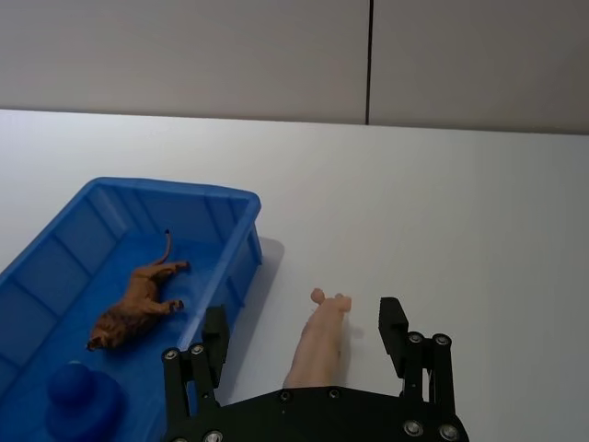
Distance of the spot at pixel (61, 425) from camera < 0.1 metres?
Nope.
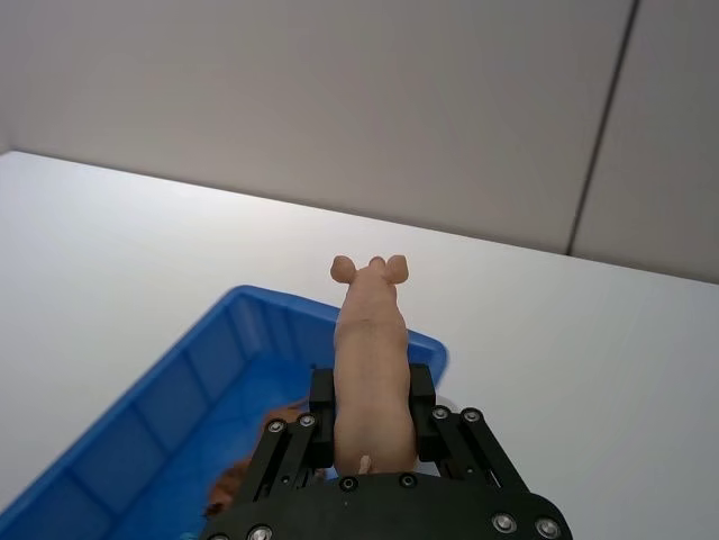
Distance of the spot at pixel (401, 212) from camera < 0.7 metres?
Yep.
